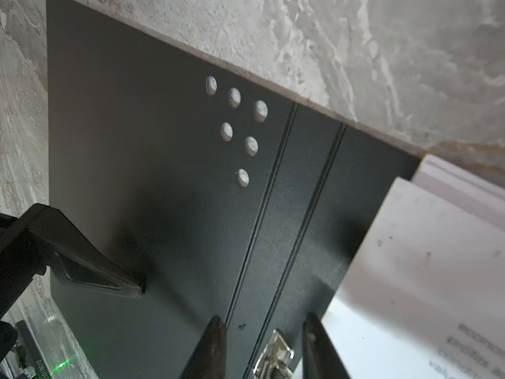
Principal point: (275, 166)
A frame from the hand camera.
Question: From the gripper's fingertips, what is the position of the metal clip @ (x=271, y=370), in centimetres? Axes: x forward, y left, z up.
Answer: (3.8, -0.6, -3.7)

